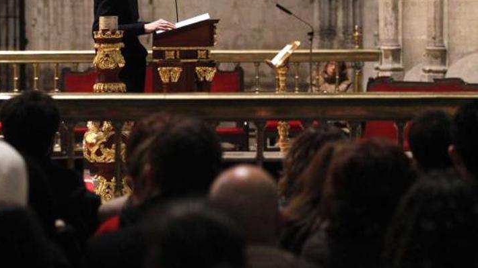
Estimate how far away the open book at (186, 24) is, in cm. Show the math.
Endpoints: (155, 31), (209, 15)
Physical size ≈ 37.4 cm
Apparent size = √((209 − 155)² + (31 − 15)²) = 56 px
Focal length ≈ 1560 px
Distance = focal length × physical size / apparent size = 1560 × 37.4 / 56 = 1041.9 cm
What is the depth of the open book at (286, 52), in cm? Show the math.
Endpoints: (272, 66), (299, 41)
Physical size ≈ 29.2 cm
Apparent size = √((299 − 272)² + (66 − 41)²) = 37 px
Distance = focal length × physical size / apparent size = 1560 × 29.2 / 37 = 1231.1 cm
